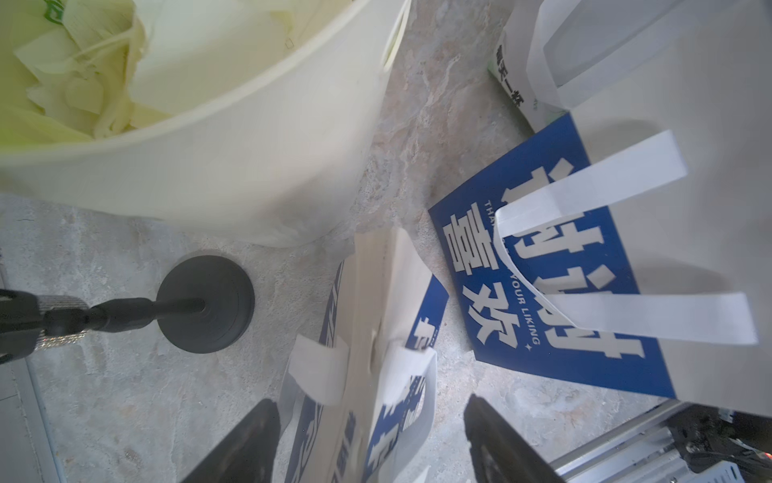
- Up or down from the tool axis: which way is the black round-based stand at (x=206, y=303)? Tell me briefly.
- The gripper should go down.
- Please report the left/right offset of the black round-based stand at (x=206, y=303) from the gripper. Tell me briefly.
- About 7.9 inches left.
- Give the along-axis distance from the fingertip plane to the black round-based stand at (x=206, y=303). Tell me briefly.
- That'd be 7.9 inches.
